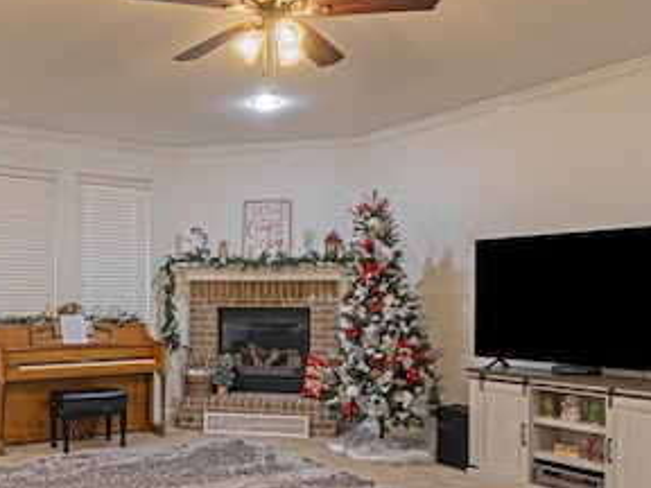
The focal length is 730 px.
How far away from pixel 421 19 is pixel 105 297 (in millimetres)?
3868

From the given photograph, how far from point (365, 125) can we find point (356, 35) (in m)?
2.23

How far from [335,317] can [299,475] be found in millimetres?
2090

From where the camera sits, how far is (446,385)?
6.07m

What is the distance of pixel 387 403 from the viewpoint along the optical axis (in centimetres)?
567

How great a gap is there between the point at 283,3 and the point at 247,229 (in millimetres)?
4013

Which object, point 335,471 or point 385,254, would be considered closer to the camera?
point 335,471

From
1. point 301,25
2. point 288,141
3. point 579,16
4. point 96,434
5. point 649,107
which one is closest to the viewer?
point 301,25

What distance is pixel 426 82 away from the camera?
520 cm

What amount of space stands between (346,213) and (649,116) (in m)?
2.64

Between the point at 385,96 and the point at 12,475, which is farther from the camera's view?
the point at 385,96

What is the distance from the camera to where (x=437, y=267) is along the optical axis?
6.24 metres

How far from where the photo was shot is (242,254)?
22.6ft

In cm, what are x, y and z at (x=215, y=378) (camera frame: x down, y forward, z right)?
(125, 661, -102)

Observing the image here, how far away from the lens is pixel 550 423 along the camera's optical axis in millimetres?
4845

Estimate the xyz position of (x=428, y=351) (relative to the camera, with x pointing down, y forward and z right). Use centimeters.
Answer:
(86, 596, 78)

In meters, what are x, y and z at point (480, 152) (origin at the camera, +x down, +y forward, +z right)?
(-0.67, 5.92, 1.12)

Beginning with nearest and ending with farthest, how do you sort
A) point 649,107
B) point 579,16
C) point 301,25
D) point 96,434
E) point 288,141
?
point 301,25
point 579,16
point 649,107
point 96,434
point 288,141

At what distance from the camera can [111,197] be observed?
6565 mm

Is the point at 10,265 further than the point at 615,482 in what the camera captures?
Yes

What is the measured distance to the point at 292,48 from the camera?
10.1ft

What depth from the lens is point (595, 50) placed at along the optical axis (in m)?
4.72

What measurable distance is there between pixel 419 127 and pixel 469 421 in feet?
8.06
